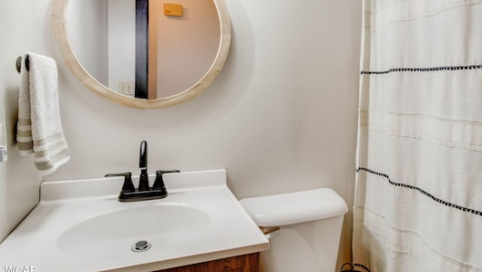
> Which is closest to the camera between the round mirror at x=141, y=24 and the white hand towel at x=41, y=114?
white hand towel
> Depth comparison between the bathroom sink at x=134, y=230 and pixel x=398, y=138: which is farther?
pixel x=398, y=138
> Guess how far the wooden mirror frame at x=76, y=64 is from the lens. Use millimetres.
1137
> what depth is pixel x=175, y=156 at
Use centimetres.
125.7
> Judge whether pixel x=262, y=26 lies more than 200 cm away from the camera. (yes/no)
No.
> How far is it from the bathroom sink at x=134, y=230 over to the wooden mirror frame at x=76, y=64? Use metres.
0.549
